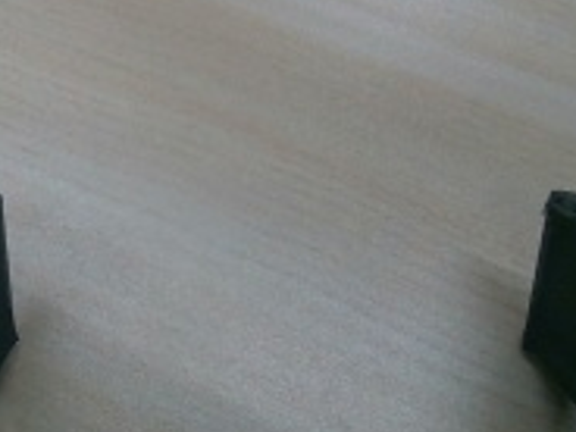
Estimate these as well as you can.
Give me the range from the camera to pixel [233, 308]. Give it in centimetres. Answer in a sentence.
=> The distance from the camera to pixel [233, 308] is 10.7 centimetres.
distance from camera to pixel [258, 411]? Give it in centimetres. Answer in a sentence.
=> The camera is separated from pixel [258, 411] by 10.0 centimetres.
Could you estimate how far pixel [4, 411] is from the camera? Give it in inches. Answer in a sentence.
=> Relative to the camera, pixel [4, 411] sits at a depth of 3.8 inches.
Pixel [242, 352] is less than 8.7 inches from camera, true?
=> Yes
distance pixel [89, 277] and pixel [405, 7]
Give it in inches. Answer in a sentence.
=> The distance separating pixel [89, 277] and pixel [405, 7] is roughly 3.2 inches.
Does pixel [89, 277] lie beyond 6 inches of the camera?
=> No
